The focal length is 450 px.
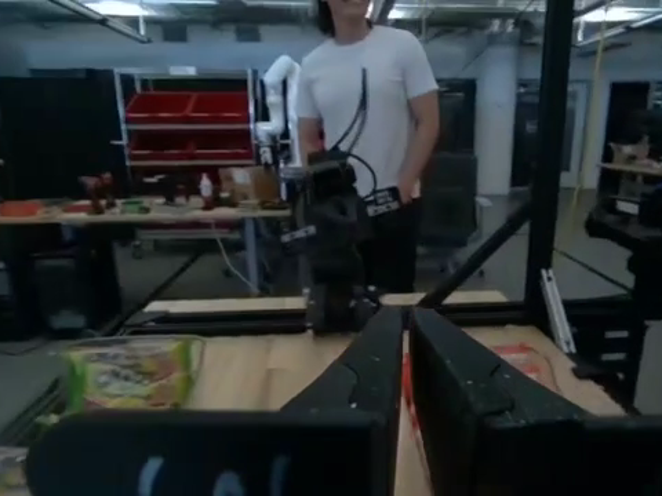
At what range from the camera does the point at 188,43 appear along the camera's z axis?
4.653 metres

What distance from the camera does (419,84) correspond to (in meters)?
1.362

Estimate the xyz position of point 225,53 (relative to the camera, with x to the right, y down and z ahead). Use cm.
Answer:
(-106.6, -199.4, 467.3)

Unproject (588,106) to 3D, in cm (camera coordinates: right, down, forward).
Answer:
(269.5, -148.4, 443.7)

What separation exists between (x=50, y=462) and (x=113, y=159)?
4749 mm

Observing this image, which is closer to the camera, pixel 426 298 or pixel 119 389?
pixel 119 389

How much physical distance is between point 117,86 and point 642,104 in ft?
17.253

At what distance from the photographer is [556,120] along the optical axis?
708 millimetres

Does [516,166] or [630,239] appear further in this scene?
[516,166]

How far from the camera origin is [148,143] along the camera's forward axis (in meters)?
4.384

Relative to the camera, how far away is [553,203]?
0.739 metres

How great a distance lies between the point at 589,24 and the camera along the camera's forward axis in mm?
4367

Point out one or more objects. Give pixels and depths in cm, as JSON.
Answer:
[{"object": "white shirt", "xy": [374, 95], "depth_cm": 135.5}]

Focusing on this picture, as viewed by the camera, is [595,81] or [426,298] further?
[595,81]

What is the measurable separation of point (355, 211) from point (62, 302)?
299.2 centimetres

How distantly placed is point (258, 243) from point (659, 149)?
421.7cm

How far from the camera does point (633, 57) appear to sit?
4.396 meters

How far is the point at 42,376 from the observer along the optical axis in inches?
99.90
